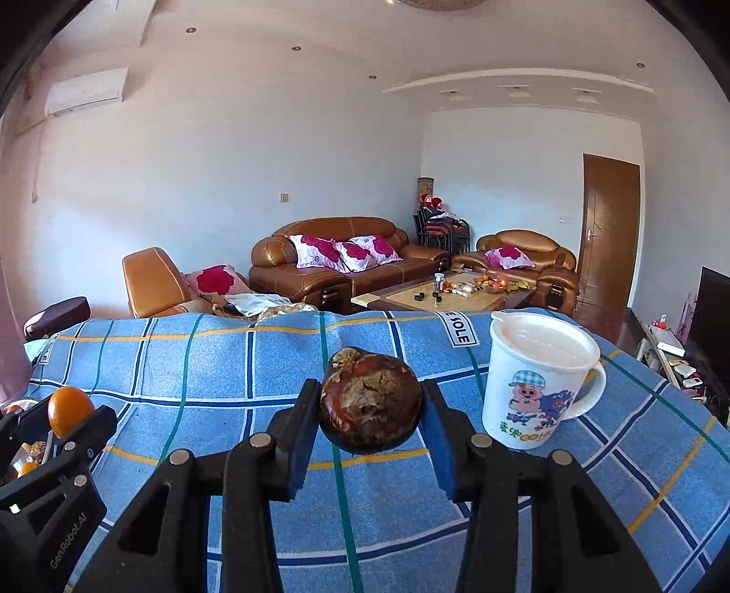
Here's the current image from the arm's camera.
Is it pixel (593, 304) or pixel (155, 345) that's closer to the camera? It's pixel (155, 345).
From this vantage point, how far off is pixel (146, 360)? Its depth is about 0.25 m.
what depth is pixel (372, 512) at Around 0.15 m.
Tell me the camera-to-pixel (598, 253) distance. Looks like 2.79 m.
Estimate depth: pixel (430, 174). 4.03 m, roughly.
